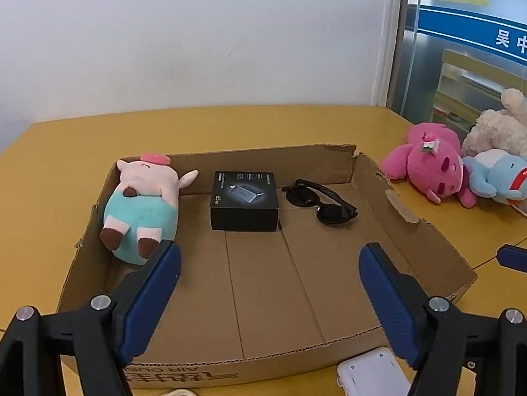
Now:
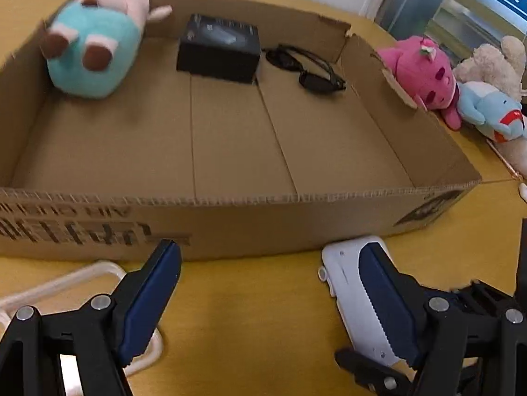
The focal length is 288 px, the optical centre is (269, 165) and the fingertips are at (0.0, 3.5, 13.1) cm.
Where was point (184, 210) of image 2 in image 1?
[234, 364]
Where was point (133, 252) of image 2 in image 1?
[200, 383]
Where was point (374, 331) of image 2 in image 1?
out of view
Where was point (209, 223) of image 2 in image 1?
[251, 366]
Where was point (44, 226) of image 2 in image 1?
[139, 375]
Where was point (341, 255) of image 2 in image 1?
[352, 368]
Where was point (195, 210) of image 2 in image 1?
[242, 363]
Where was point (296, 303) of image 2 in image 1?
out of view
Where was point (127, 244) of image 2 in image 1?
[196, 380]
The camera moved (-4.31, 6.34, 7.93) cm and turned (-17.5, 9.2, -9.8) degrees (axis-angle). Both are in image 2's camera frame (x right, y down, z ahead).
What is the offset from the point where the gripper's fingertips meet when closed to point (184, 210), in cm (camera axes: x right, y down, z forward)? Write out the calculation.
Match in image 1: (234, 364)
Lens distortion: too large to triangulate
Depth ~ 13.3 cm
Right of the camera ~ -4.1 cm
Down from the camera ~ 2.2 cm
From the fingertips = (right, down, depth) - fingertips = (-4.1, 2.2, 13.3) - (0.0, 3.5, 13.1) = (-4.1, -1.3, 0.2) cm
Between the fingers? maybe
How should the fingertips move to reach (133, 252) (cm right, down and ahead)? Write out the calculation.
Match in image 1: (200, 383)
Lens distortion: too large to triangulate
Depth ~ 16.2 cm
Right of the camera ~ -8.6 cm
Down from the camera ~ 5.5 cm
From the fingertips = (right, down, depth) - fingertips = (-8.6, 5.5, 16.2) - (0.0, 3.5, 13.1) = (-8.6, 2.0, 3.1) cm
Between the fingers? no
